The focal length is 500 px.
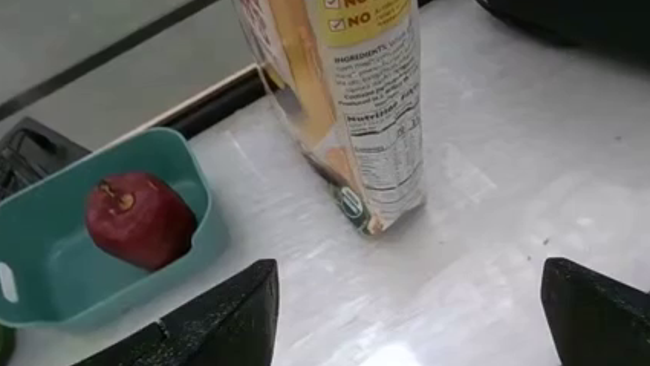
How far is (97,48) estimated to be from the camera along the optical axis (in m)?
1.79

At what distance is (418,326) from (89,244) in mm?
265

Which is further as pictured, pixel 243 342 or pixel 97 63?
pixel 97 63

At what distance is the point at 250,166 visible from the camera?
0.43 m

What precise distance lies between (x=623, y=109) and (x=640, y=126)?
2.0 centimetres

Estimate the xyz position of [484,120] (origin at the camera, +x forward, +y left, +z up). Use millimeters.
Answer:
(414, -136, 53)

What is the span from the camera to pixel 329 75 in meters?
0.22

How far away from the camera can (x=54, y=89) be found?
172.7cm

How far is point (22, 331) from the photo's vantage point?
0.39 meters

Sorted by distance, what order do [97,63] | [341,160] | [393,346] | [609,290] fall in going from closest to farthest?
1. [609,290]
2. [341,160]
3. [393,346]
4. [97,63]

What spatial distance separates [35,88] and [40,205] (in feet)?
5.25

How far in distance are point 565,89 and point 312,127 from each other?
0.25 meters

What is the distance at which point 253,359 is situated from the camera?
88mm

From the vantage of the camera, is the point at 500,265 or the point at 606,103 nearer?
the point at 500,265

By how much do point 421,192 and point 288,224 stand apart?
114mm

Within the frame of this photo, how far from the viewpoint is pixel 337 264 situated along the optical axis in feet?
1.23

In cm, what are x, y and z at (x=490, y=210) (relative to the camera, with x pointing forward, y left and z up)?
(37.2, -12.8, -2.1)

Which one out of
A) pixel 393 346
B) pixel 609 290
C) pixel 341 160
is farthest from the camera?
pixel 393 346

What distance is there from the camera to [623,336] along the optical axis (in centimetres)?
7.3

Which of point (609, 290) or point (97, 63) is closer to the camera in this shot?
point (609, 290)

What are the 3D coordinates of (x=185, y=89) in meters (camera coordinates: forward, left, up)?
(1.612, 0.434, 0.293)

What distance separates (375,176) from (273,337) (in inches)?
7.88

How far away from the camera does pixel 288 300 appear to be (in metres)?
0.37
